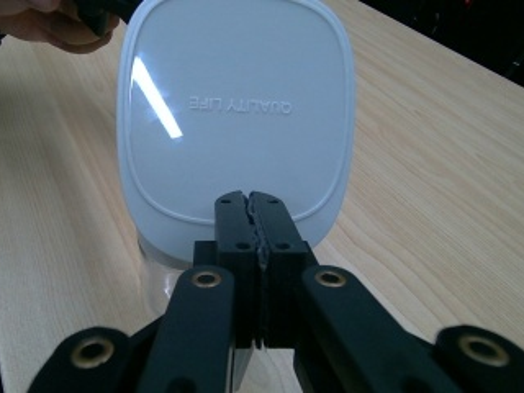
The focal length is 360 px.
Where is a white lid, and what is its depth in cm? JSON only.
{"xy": [236, 102], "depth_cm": 12.7}
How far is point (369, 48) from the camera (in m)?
0.48
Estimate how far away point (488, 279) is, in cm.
24.8
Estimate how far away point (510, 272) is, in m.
0.25
